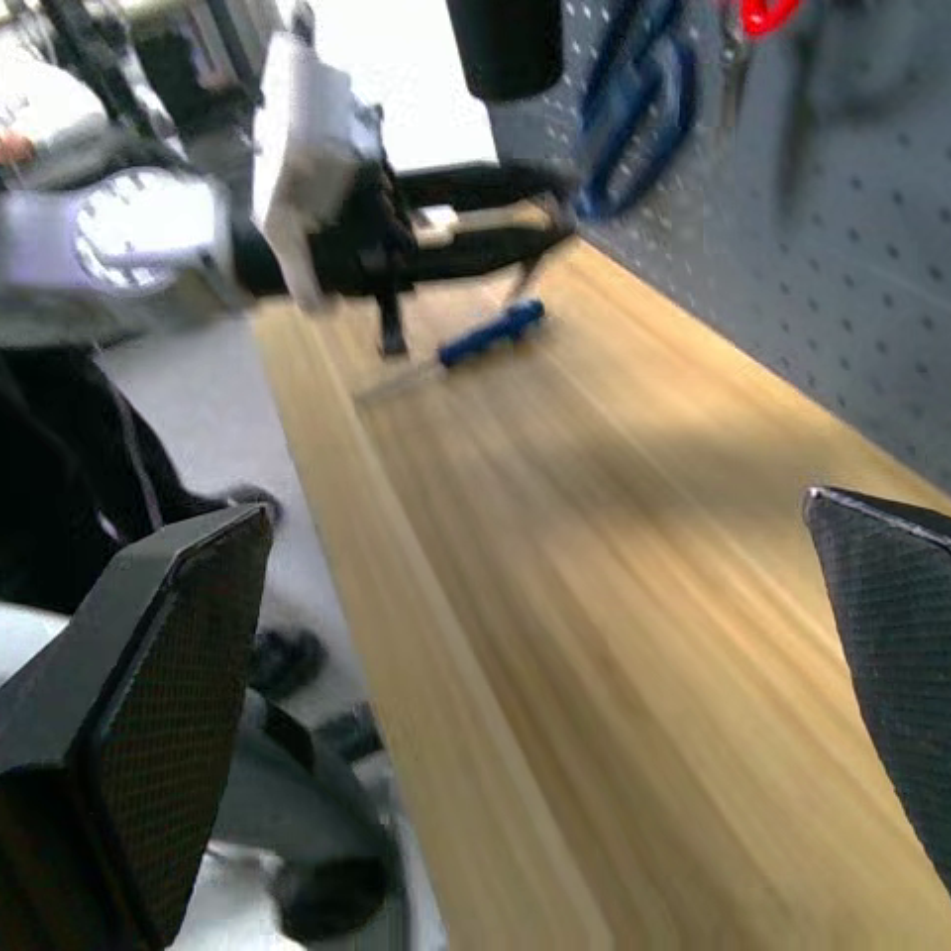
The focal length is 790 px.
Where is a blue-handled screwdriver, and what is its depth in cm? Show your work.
Location: (524, 316)
Endpoints: (391, 393), (543, 305)
Apparent span = √((543 − 391)² + (393 − 305)²) = 176 px
Real span ≈ 13.2 cm
Depth = focal length × real span ÷ apparent span = 790 × 13.2 ÷ 176 = 59.2 cm
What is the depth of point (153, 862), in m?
0.067
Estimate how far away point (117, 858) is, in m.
0.062
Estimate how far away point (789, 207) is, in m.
0.381
